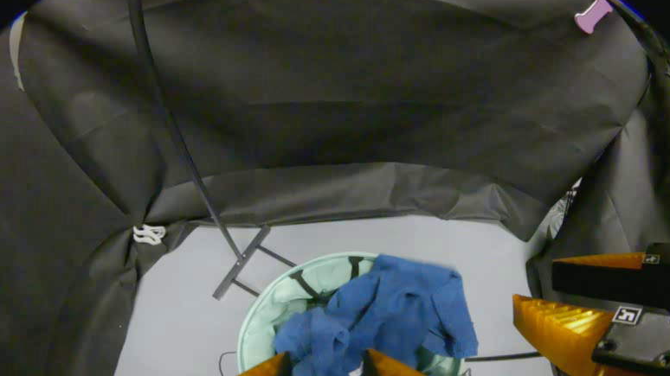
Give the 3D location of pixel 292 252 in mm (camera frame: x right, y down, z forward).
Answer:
(-139, 234, 857)

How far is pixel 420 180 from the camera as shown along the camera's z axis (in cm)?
86.9

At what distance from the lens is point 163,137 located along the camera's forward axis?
1.967 feet

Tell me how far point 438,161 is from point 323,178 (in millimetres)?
344

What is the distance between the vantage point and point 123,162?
0.59 m

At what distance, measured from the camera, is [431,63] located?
0.52 metres

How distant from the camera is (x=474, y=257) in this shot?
92.7 centimetres

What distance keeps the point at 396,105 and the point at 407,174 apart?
0.31 meters

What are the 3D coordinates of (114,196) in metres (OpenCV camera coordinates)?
(-0.645, -0.008, 0.629)

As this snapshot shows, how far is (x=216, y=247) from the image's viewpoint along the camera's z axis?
815 millimetres

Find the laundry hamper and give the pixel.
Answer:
(262, 327)

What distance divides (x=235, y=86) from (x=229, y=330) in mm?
711

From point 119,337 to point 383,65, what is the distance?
1.13 meters

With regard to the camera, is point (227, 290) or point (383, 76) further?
point (227, 290)

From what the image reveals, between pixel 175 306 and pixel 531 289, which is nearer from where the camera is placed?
pixel 175 306

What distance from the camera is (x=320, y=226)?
93.5cm

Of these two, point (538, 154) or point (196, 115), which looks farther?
point (538, 154)

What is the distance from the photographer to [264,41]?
1.415 ft
